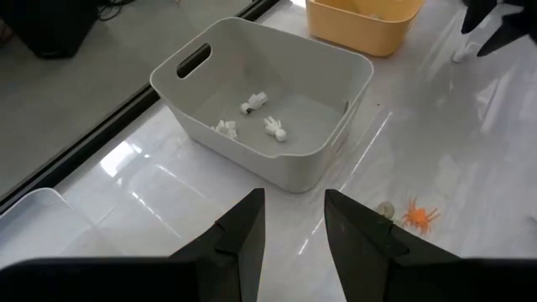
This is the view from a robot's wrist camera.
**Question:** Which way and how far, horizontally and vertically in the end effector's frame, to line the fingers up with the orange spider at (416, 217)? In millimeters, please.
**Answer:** right: 125 millimeters, down: 86 millimeters

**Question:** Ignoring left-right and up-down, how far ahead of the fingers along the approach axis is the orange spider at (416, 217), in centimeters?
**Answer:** around 11.9 centimeters

